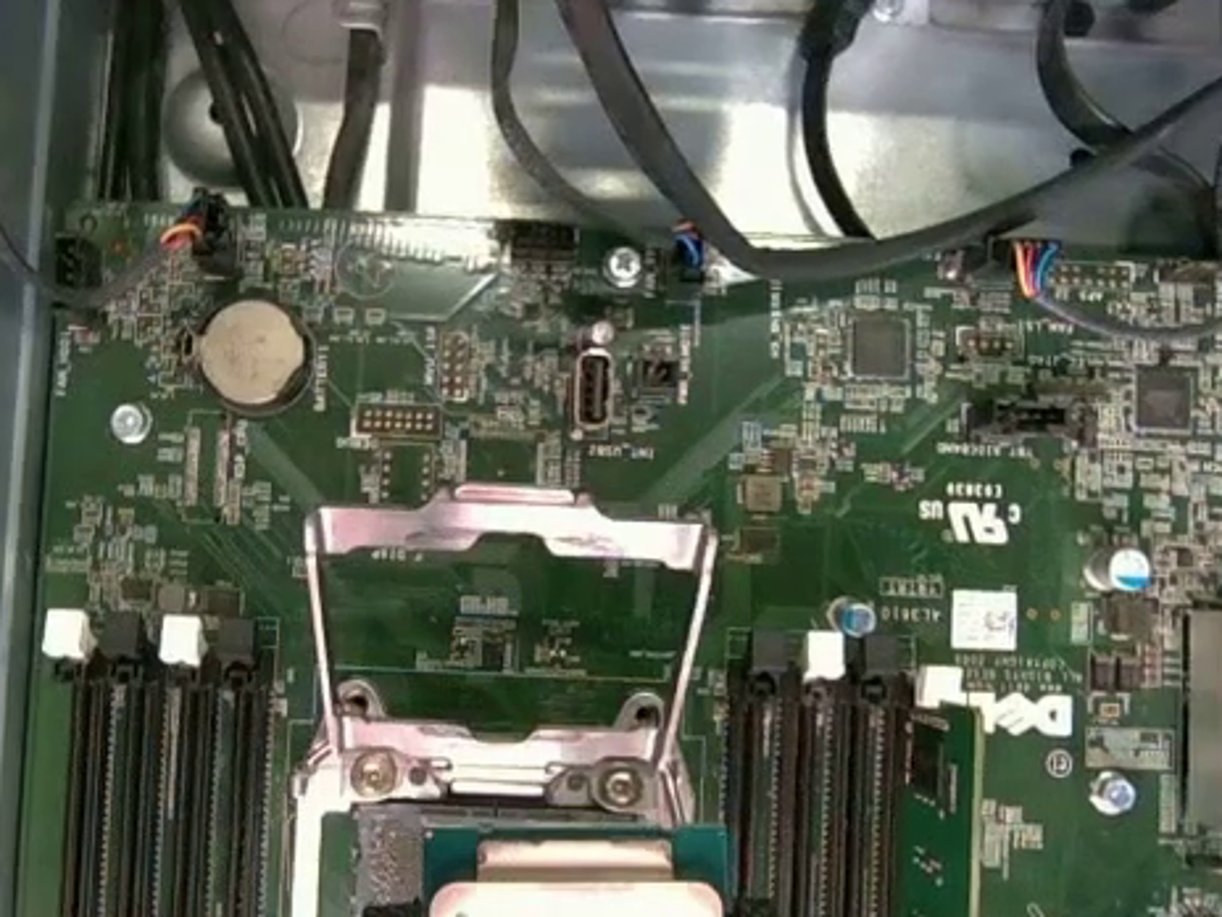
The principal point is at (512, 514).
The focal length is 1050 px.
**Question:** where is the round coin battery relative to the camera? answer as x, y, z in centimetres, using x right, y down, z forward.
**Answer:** (-5.1, -3.1, 19.8)

